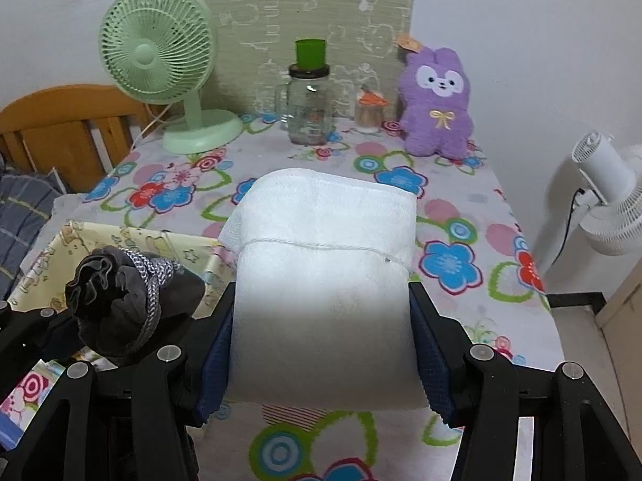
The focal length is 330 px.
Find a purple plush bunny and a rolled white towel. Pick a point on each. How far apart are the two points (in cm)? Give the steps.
Purple plush bunny: pixel (438, 109), depth ≈ 51.8 cm
Rolled white towel: pixel (322, 268), depth ≈ 10.2 cm
Gap across the image ≈ 27.1 cm
Depth gap = 51.8 − 10.2 = 41.6 cm
Distance = √(gap across the image² + depth gap²) = √(27.1² + 41.6²) = 49.6 cm
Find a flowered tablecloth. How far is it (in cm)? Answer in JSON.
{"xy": [454, 262], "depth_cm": 36.2}
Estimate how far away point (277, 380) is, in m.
0.09
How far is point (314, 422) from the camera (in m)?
0.23
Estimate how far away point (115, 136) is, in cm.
72.7
